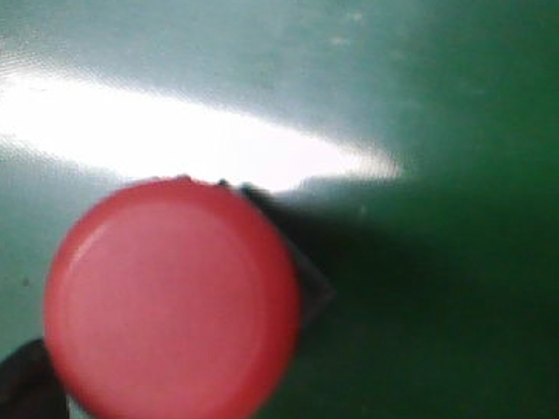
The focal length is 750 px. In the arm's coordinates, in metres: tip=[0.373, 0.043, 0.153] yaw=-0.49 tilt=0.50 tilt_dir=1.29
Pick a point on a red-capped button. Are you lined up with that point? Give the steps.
Red-capped button: pixel (174, 285)
Spot straight below the gripper: (347, 353)
Offset right in the picture ≈ -0.017 m
Offset up in the picture ≈ 0.016 m
Picture right, in the arm's axes = (cos(yaw), sin(yaw)) = (cos(-0.49), sin(-0.49)) = (0.882, -0.471)
Picture up, in the arm's axes = (-sin(yaw), cos(yaw)) = (0.471, 0.882)
Move = offset right × picture right + offset up × picture up = -0.017 × (0.882, -0.471) + 0.016 × (0.471, 0.882) = (-0.007, 0.022) m
Target = tip + move = (0.373, 0.043) + (-0.007, 0.022) = (0.366, 0.065) m
Distance to move = √((-0.007)² + 0.022²) = 0.023 m
Lined up (within 0.02 m)? 0.023 ≥ 0.02, so no
